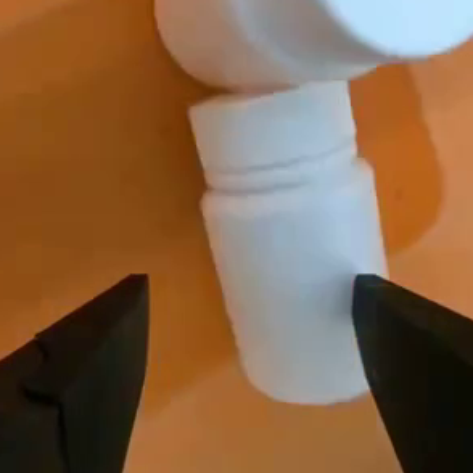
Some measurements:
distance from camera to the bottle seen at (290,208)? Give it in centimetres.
I'd say 10.7cm.
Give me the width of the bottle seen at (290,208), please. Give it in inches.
Around 1.5in, I'd say.
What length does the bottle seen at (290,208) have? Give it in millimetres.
I'd say 70mm.
